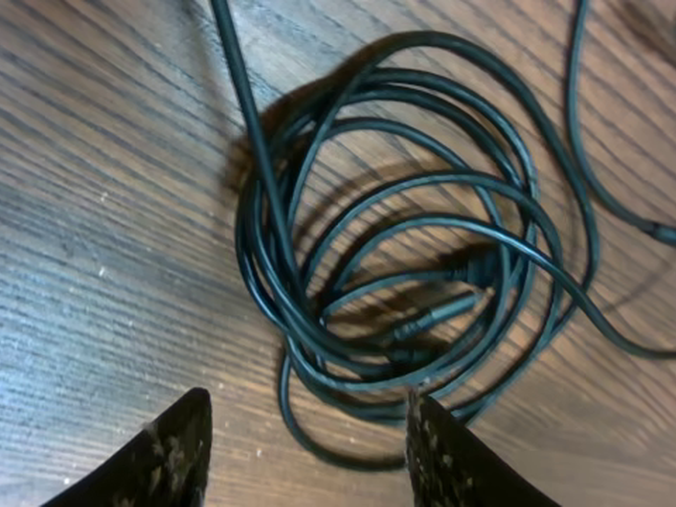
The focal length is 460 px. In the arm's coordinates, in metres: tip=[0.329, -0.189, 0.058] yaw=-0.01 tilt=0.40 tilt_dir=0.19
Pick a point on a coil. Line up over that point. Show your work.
Coil: pixel (257, 261)
Spot straight below the gripper: (239, 288)
Error right in the picture ~ 0.005 m
Error up in the picture ~ 0.010 m
Picture right, in the arm's axes = (cos(yaw), sin(yaw)) = (cos(-0.01), sin(-0.01)) = (1.000, -0.010)
Picture up, in the arm's axes = (-sin(yaw), cos(yaw)) = (0.010, 1.000)
Move = error right * picture right + error up * picture up = 0.005 * (1.000, -0.010) + 0.010 * (0.010, 1.000) = (0.005, 0.010) m
New position = tip + move = (0.329, -0.189) + (0.005, 0.010) = (0.334, -0.179) m
Length of the move = sqrt(0.005**2 + 0.010**2) = 0.011 m
Lined up already (within 0.02 m)? 0.011 < 0.02, so yes
